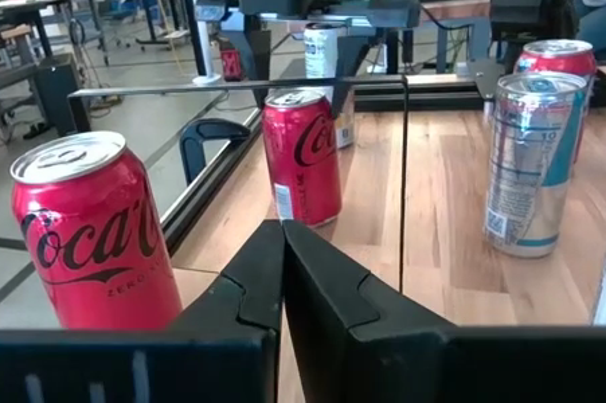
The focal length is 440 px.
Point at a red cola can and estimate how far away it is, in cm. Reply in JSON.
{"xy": [558, 55], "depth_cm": 39.7}
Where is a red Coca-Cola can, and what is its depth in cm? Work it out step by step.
Position in the image: (86, 216)
Endpoints: (31, 256), (158, 220)
Size in pixels = √((158 − 31)² + (256 − 220)²) = 132 px
Real size ≈ 6.1 cm
Distance = focal length × real size / size in pixels = 440 × 6.1 / 132 = 20.3 cm
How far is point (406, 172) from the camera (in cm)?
48.5
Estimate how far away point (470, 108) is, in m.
0.619
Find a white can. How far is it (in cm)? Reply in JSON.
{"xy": [323, 34], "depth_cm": 49.8}
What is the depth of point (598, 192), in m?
0.400
